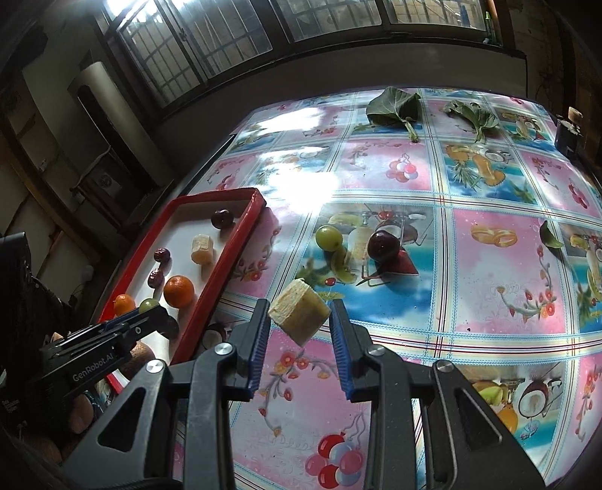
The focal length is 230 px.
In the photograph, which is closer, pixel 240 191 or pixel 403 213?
pixel 403 213

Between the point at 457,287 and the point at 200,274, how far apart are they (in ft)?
0.880

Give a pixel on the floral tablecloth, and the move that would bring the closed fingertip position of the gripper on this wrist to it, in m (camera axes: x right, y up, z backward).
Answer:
(485, 271), offset (0.157, 0.017, -0.019)

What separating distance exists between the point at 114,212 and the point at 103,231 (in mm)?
236

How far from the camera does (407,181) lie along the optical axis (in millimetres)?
239

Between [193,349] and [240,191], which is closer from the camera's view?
[193,349]

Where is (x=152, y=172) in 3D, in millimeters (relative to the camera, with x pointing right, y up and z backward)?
(-1193, 626, -1556)

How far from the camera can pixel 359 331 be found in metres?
0.094

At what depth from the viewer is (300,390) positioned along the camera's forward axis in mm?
150

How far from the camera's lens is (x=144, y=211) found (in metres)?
1.240

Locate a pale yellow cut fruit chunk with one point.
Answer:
(298, 316)

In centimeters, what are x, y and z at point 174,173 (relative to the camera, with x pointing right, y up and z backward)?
(-111.0, 66.4, -178.0)

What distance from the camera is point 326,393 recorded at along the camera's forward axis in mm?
143

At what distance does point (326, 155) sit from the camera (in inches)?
12.94

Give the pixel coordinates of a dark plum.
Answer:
(383,246)

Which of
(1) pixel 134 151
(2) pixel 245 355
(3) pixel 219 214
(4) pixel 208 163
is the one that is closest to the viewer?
(2) pixel 245 355

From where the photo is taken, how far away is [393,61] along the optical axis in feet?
2.613

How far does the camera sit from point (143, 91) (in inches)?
52.08

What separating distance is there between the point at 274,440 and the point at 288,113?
0.589 meters

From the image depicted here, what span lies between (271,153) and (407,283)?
1.084ft
